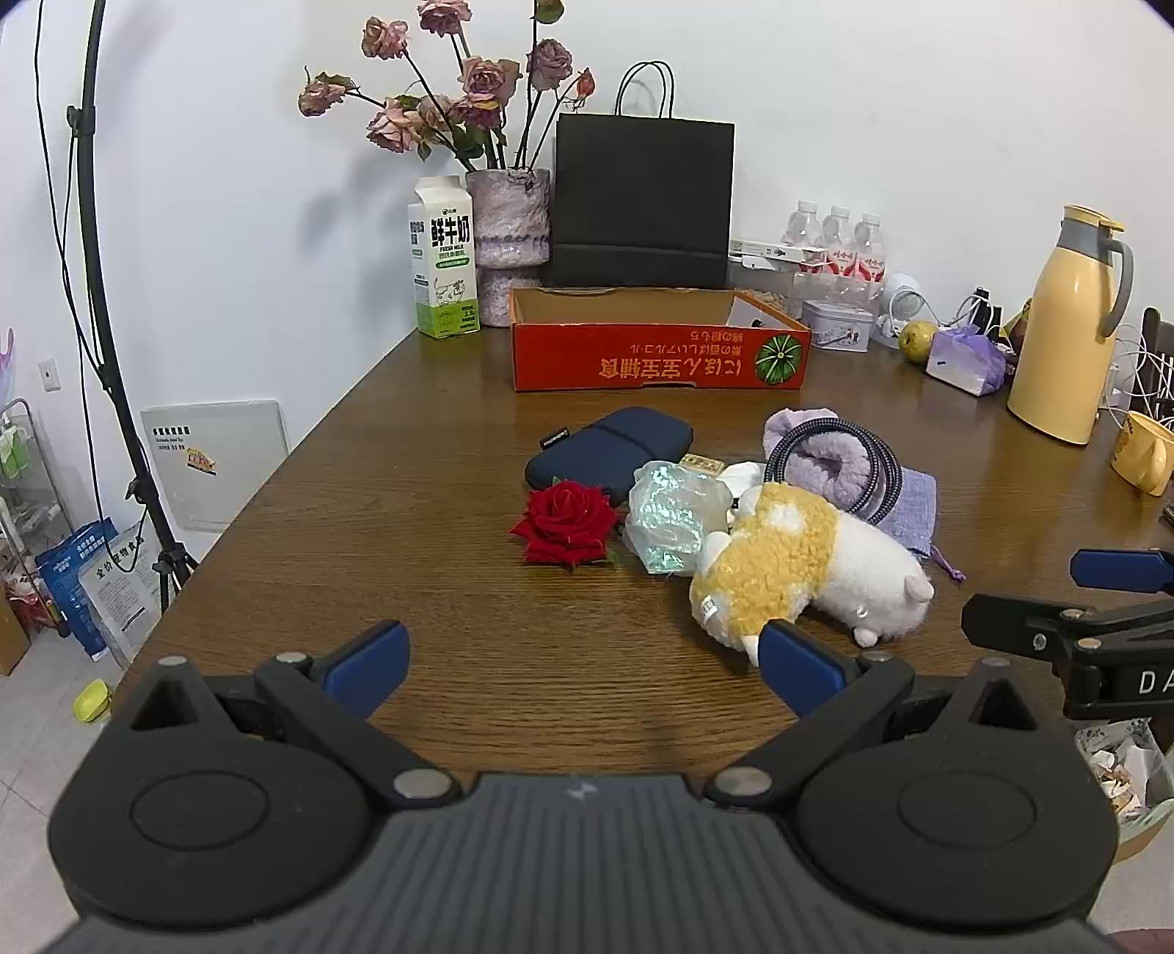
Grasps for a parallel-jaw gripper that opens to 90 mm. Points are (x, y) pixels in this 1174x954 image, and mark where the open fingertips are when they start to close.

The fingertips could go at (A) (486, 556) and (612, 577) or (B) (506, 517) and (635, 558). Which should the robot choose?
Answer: B

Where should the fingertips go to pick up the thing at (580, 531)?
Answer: [[498, 521], [631, 563]]

